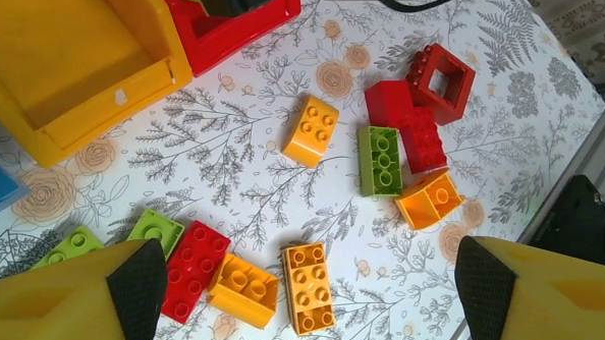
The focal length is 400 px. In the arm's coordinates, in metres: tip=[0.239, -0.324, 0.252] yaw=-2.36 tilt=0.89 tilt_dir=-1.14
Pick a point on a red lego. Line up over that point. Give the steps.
Red lego: at (199, 256)
Going straight down, the gripper lands at: (192, 261)
Gap right in the picture ≈ 0.005 m
Gap up in the picture ≈ 0.004 m
Picture right, in the arm's axes = (cos(yaw), sin(yaw)) = (cos(-2.36), sin(-2.36)) = (-0.710, -0.704)
Picture up, in the arm's axes = (-sin(yaw), cos(yaw)) = (0.704, -0.710)
Move = gap right · picture right + gap up · picture up = 0.005 · (-0.710, -0.704) + 0.004 · (0.704, -0.710) = (-0.001, -0.006) m
New position = tip + move = (0.239, -0.324) + (-0.001, -0.006) = (0.238, -0.330) m
Length of the move = √((-0.001)² + (-0.006)²) = 0.006 m
Lined up to begin with (within 0.02 m)? 0.006 < 0.02, so yes
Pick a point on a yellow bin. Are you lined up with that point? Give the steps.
Yellow bin: at (78, 49)
Going straight down, the gripper lands at: (192, 261)
Gap right in the picture ≈ -0.100 m
Gap up in the picture ≈ 0.157 m
Picture right, in the arm's axes = (cos(yaw), sin(yaw)) = (cos(-2.36), sin(-2.36)) = (-0.710, -0.704)
Picture up, in the arm's axes = (-sin(yaw), cos(yaw)) = (0.704, -0.710)
Move = gap right · picture right + gap up · picture up = -0.100 · (-0.710, -0.704) + 0.157 · (0.704, -0.710) = (0.182, -0.041) m
New position = tip + move = (0.239, -0.324) + (0.182, -0.041) = (0.421, -0.365) m
Length of the move = √(0.182² + (-0.041)²) = 0.187 m
Lined up (within 0.02 m)? 0.187 ≥ 0.02, so no
